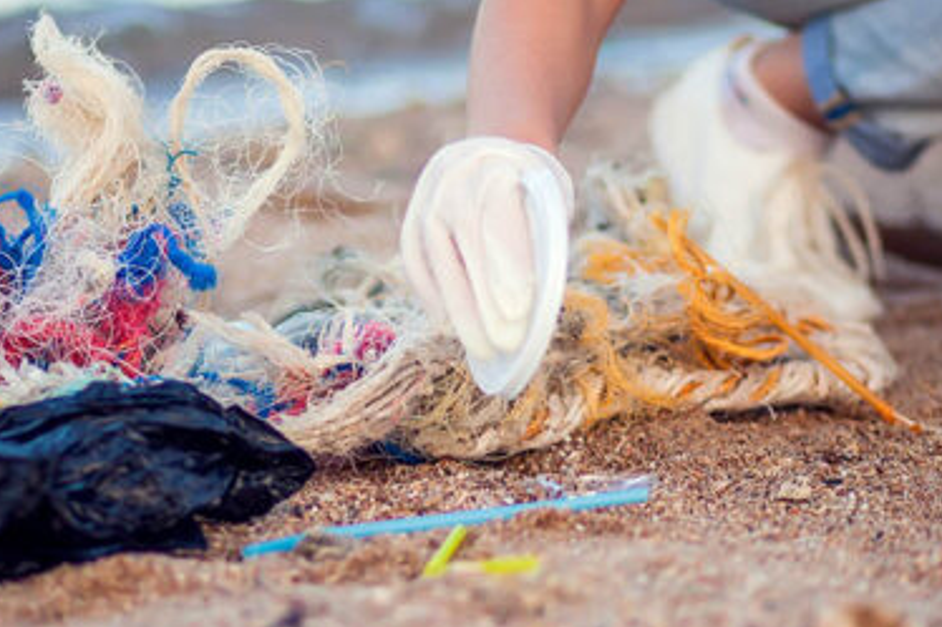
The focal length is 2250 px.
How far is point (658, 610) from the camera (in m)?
0.936
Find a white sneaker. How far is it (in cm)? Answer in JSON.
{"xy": [761, 190], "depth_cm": 148.7}
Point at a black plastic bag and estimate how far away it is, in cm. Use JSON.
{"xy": [76, 477], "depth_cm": 100.4}
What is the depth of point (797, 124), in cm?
150.6
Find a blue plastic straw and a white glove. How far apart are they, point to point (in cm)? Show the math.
Blue plastic straw: pixel (462, 514), depth ~ 107.6 cm
White glove: pixel (492, 253), depth ~ 103.8 cm
Gap in the image plane ~ 12.6 cm
Depth gap = 107.6 - 103.8 = 3.8 cm
Straight-line distance = sqrt(gap in the image plane**2 + depth gap**2) = sqrt(12.6**2 + 3.8**2) = 13.2 cm
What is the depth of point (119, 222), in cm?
116.0
